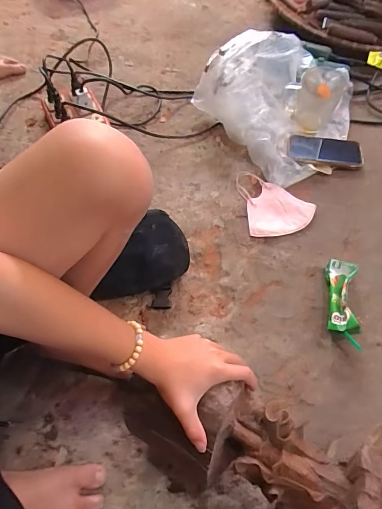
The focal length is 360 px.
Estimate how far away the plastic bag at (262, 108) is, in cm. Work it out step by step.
Edges: (209, 58), (319, 169)
Actual size: about 32.0 cm
Apparent size = sqrt((319 - 209)^2 + (169 - 58)^2) = 156 px
Distance from the camera = focal length * actual size / apparent size = 360 * 32.0 / 156 = 73.8 cm
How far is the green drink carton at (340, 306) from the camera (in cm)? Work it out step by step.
Edges: (350, 262), (354, 345)
Actual size: about 12.9 cm
Apparent size = sqrt((354 - 350)^2 + (345 - 262)^2) = 83 px
Distance from the camera = focal length * actual size / apparent size = 360 * 12.9 / 83 = 56.0 cm
